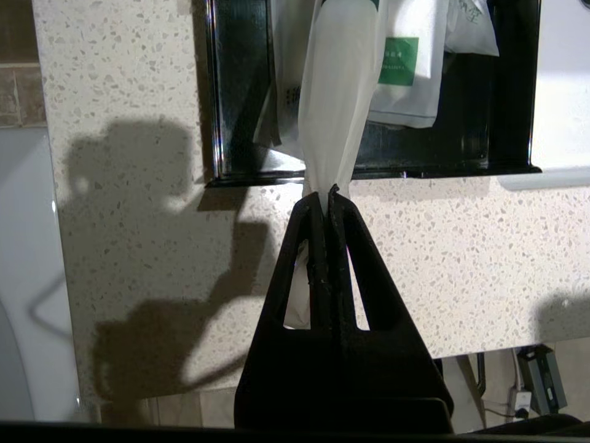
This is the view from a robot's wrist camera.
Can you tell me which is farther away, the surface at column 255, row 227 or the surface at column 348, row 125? the surface at column 255, row 227
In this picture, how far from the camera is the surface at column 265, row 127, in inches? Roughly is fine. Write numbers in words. eleven inches
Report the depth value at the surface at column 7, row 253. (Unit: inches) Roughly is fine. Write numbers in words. eighteen inches
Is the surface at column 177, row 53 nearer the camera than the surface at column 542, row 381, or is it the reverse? the surface at column 177, row 53
